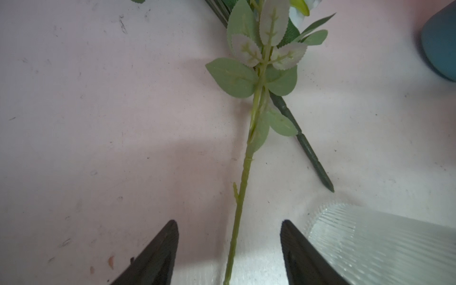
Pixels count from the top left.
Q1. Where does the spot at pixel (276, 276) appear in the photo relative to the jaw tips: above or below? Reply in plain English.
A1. In the photo, the spot at pixel (276, 276) is below the jaw tips.

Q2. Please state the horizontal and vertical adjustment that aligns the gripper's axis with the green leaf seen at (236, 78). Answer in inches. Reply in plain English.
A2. In the gripper's frame, pointing the fingers straight at the green leaf seen at (236, 78) calls for a shift of 0.3in right and 2.8in up.

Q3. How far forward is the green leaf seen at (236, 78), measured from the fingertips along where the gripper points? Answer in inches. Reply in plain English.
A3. The fingertips would draw level with the green leaf seen at (236, 78) after a forward move of 2.6in.

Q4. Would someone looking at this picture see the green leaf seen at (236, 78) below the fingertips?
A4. No.

